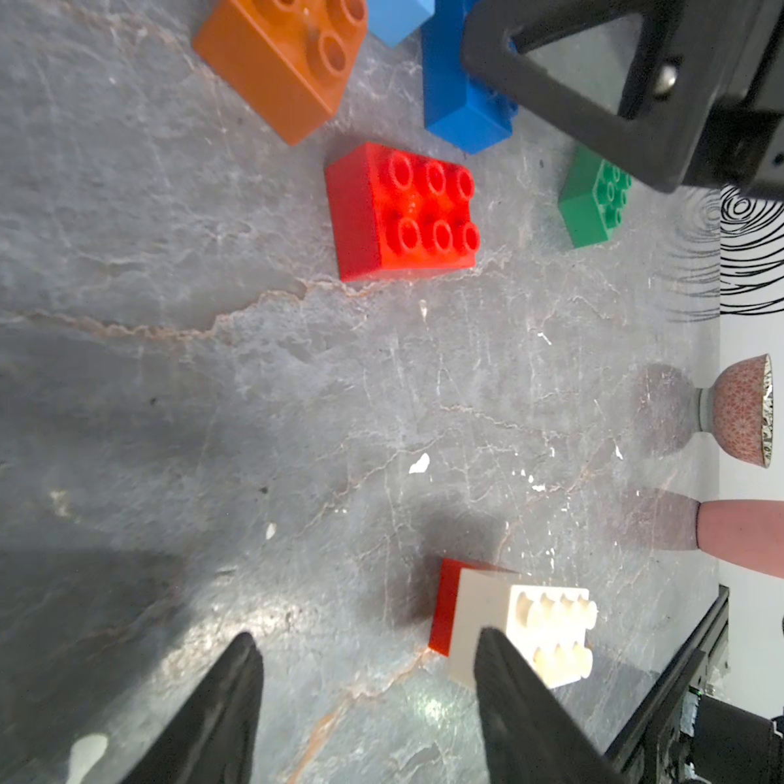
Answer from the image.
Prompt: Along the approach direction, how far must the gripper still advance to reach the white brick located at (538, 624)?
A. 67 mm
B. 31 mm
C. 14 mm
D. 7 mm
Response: B. 31 mm

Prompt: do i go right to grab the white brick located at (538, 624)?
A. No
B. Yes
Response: B. Yes

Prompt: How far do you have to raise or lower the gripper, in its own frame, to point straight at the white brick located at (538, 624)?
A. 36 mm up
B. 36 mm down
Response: B. 36 mm down

